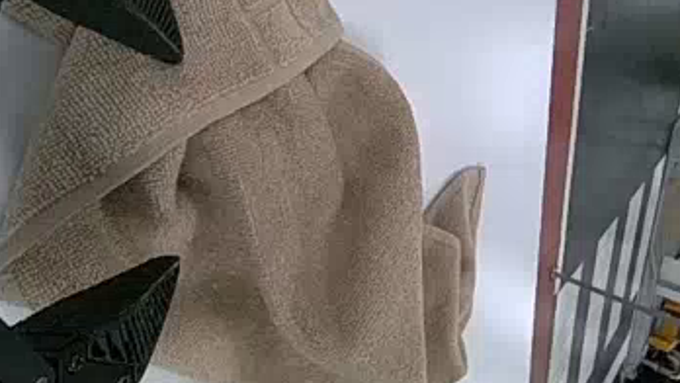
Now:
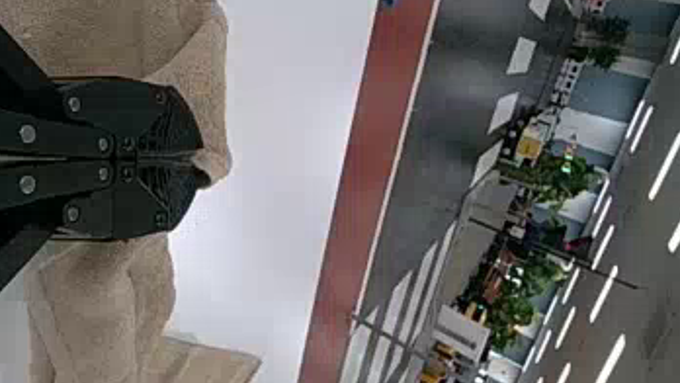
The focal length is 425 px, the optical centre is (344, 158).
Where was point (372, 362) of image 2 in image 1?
[586, 322]
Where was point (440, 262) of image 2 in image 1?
[652, 207]
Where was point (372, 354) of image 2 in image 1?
[585, 313]
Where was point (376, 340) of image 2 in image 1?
[587, 298]
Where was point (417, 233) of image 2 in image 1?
[617, 175]
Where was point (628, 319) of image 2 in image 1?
out of view
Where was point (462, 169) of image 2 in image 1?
[663, 92]
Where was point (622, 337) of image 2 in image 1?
out of view
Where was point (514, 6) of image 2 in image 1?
out of view
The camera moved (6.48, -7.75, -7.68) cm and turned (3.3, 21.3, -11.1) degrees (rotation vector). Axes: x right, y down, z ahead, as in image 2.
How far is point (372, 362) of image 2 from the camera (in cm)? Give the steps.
Match in image 1: (586, 322)
Lens distortion: small
With the camera's turn undone = (586, 322) rotated by (-3.3, -21.3, 11.1) degrees = (377, 356)
Shift in y = 356 - 362 = -6 px, too small to triangulate
Depth by eye ~ 494.2 cm
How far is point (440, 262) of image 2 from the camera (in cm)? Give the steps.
Match in image 1: (652, 207)
Lens distortion: small
With the camera's turn undone = (652, 207) rotated by (-3.3, -21.3, 11.1) degrees = (443, 258)
Shift in y = 258 - 262 = -4 px, too small to triangulate
Depth by eye ~ 658.1 cm
